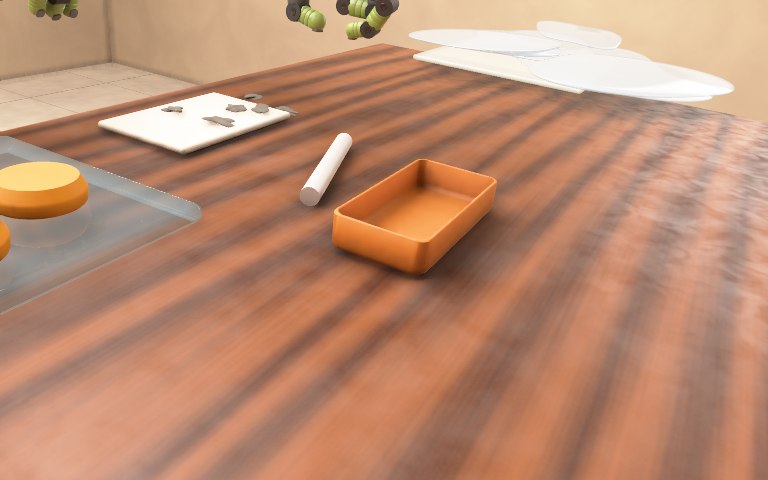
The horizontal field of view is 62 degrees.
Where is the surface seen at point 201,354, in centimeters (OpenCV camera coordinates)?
(-10.3, 6.5, 35.9)

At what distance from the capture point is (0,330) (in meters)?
0.360

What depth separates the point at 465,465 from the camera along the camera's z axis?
306 mm

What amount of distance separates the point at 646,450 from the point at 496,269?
186mm

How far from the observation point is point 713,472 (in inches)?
12.58

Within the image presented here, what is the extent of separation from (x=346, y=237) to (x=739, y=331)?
285mm

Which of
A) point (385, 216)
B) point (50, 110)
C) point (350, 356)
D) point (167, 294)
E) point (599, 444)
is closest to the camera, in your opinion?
point (599, 444)

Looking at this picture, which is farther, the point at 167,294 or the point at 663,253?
the point at 663,253

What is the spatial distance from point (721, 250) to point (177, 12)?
3.510 meters

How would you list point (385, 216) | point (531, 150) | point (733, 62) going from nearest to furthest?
point (385, 216)
point (531, 150)
point (733, 62)

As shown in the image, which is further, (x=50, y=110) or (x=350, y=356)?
(x=50, y=110)

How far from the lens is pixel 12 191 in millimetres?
434

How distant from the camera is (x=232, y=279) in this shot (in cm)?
43.3

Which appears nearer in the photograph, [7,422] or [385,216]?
[7,422]

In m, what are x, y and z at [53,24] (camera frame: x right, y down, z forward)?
(-1.805, -1.177, 3.470)

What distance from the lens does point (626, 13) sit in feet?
8.092

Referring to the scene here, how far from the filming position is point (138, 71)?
12.309ft

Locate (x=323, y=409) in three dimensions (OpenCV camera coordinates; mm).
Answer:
(-31, 88, 330)

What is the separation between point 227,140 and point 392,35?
7.998ft

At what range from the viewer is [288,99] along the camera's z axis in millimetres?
846

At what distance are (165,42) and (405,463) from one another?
375.6cm

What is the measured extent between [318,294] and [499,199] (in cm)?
25.2

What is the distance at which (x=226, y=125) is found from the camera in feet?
2.248
